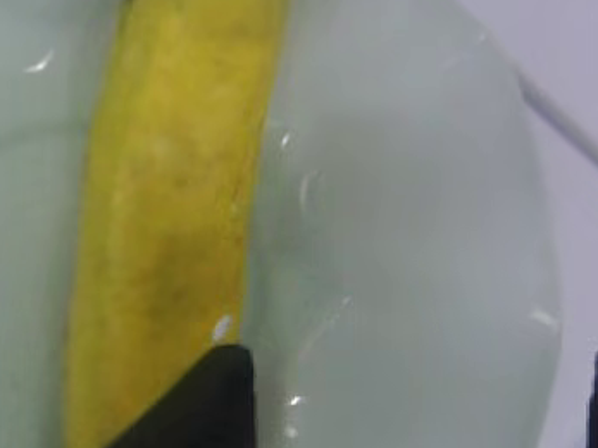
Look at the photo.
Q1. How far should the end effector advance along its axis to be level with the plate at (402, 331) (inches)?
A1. The plate at (402, 331) is 4.1 inches ahead.

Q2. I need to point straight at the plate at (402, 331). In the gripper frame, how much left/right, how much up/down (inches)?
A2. It's 0.2 inches left and 2.0 inches down.

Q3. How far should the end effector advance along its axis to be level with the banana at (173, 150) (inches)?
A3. The banana at (173, 150) is 3.0 inches ahead.

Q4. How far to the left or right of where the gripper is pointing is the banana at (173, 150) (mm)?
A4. About 55 millimetres left, I think.

